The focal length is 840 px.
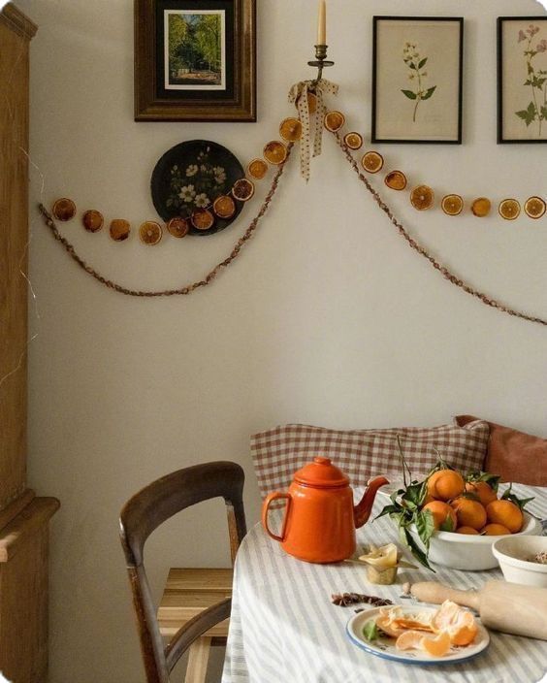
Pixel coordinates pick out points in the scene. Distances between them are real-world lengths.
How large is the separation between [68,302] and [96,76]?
27.1 inches

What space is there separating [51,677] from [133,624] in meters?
0.30

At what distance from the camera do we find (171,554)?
2.63m

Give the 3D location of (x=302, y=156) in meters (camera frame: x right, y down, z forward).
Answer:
(0.08, -0.54, 2.47)

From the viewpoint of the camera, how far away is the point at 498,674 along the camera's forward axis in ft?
3.72

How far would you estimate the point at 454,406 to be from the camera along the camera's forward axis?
2.61m

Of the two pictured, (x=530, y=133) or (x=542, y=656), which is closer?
(x=542, y=656)

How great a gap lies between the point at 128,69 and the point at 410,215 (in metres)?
0.96

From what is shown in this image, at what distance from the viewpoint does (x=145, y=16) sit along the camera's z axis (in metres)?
2.51

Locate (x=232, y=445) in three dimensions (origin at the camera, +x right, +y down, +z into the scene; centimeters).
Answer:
(-13, 32, 261)

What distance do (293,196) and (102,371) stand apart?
31.3 inches

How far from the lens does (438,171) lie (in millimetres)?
2568

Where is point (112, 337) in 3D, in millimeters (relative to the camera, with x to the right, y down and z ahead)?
(-497, -13, 2586)

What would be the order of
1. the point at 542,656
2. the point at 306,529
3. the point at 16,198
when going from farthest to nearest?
1. the point at 16,198
2. the point at 306,529
3. the point at 542,656

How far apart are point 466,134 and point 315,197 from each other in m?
0.50

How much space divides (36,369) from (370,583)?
1.49 meters

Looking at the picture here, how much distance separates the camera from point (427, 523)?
1439mm

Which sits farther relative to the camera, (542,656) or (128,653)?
(128,653)

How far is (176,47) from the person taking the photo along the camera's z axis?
8.30 feet

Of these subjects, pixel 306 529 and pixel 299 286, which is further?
pixel 299 286

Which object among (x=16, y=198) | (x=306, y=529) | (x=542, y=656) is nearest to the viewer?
(x=542, y=656)

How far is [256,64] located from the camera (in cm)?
253

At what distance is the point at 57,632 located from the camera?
8.62ft
